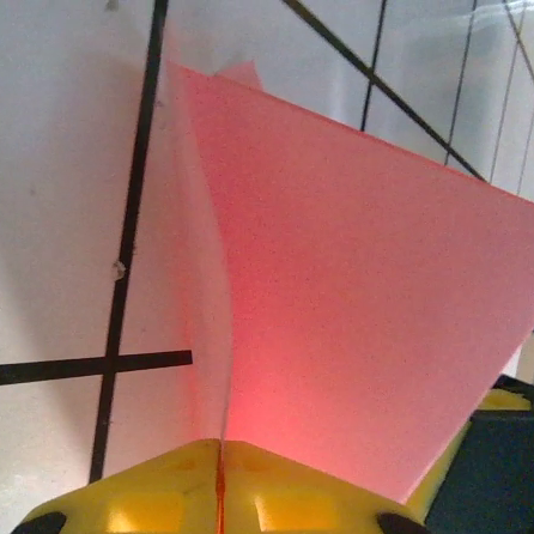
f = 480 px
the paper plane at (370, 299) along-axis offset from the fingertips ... 1 inch.
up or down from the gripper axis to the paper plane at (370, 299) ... Shift up.
